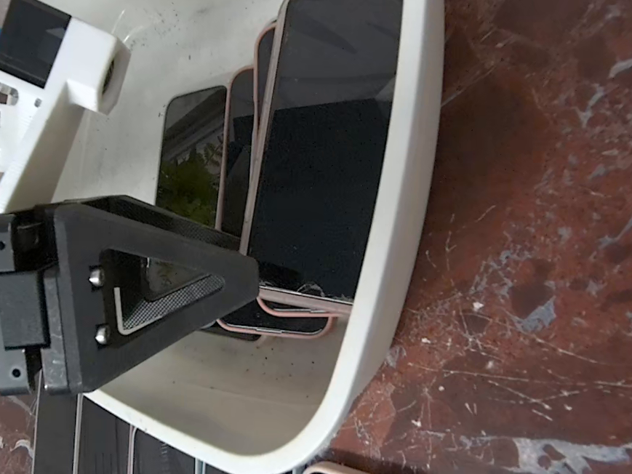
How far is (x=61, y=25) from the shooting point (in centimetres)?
19.0

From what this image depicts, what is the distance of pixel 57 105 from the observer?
19.3 cm

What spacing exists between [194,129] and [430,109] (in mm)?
185

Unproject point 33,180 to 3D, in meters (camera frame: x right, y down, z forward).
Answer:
(-0.122, -0.023, 0.199)

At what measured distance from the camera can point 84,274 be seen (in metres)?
0.174

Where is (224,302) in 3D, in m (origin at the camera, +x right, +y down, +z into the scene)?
(-0.040, 0.026, 0.204)

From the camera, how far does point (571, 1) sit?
0.760ft

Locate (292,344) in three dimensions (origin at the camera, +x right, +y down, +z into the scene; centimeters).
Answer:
(-1.6, 6.0, 29.4)

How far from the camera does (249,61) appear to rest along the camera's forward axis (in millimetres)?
337

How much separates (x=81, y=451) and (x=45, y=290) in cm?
28.8

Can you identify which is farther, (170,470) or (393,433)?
(170,470)

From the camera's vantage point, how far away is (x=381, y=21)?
9.74 inches

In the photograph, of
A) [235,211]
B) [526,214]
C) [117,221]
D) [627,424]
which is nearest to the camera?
[117,221]

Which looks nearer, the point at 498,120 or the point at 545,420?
the point at 545,420

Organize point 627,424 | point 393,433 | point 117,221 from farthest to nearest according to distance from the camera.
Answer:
point 393,433 > point 627,424 > point 117,221

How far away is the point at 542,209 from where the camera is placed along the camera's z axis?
0.753ft

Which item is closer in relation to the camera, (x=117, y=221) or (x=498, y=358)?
(x=117, y=221)

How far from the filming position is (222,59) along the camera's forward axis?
353 millimetres

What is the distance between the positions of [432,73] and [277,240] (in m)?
0.102

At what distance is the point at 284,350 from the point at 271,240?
0.079 metres

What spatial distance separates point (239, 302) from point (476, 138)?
0.448ft

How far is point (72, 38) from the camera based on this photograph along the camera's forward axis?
0.192 m

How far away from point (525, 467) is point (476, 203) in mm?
111
